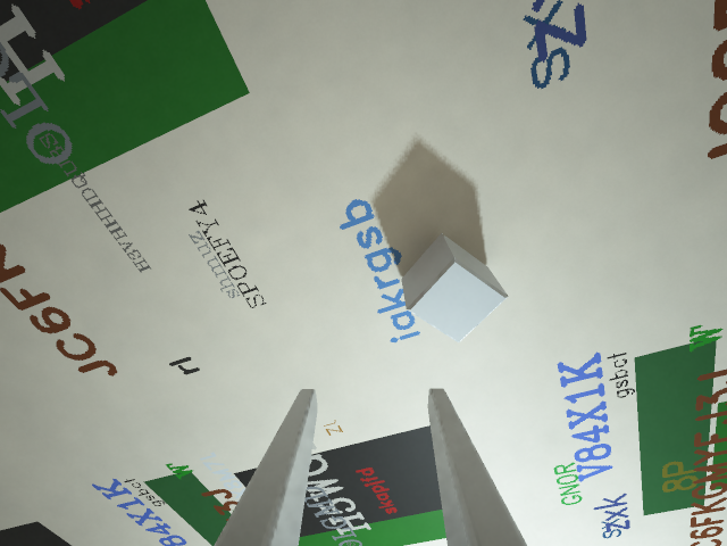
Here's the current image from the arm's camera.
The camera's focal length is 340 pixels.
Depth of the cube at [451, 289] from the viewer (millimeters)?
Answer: 158
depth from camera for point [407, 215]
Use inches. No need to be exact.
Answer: 7
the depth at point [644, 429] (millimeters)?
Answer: 244
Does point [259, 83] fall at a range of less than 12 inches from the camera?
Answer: yes
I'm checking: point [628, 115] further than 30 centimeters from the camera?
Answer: no
